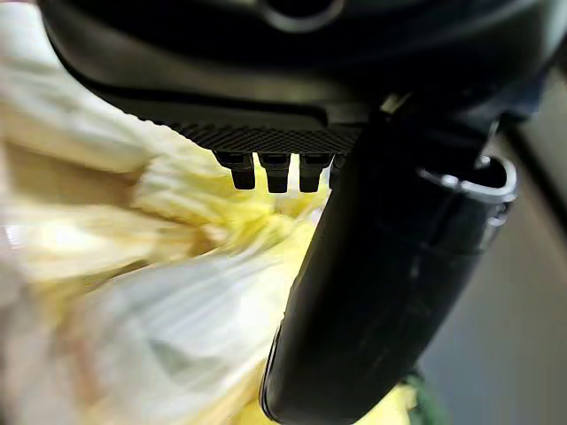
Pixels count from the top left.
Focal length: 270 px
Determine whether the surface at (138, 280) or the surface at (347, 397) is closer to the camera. The surface at (347, 397).
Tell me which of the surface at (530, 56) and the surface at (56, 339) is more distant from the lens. The surface at (56, 339).
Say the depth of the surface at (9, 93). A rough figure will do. About 12 centimetres.
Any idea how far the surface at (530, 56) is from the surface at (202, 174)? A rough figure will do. About 19 centimetres.
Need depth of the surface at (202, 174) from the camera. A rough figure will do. About 19 centimetres.
